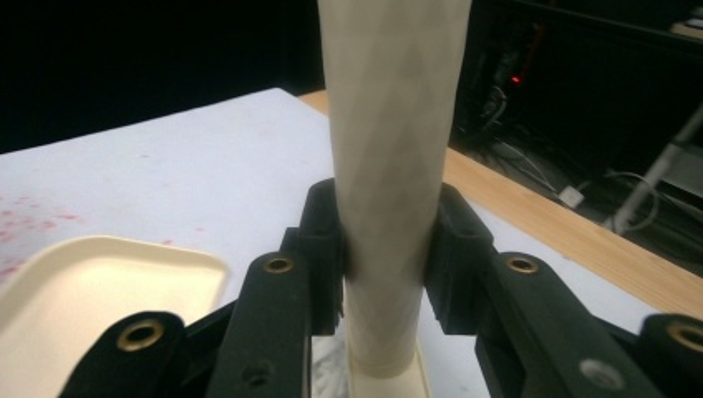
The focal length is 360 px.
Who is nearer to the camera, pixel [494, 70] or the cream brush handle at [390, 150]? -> the cream brush handle at [390, 150]
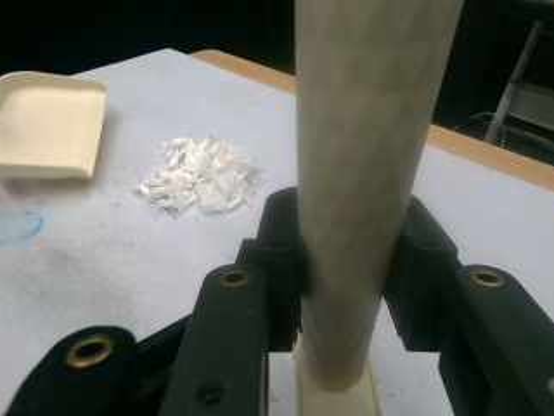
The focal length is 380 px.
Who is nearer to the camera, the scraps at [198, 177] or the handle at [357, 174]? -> the handle
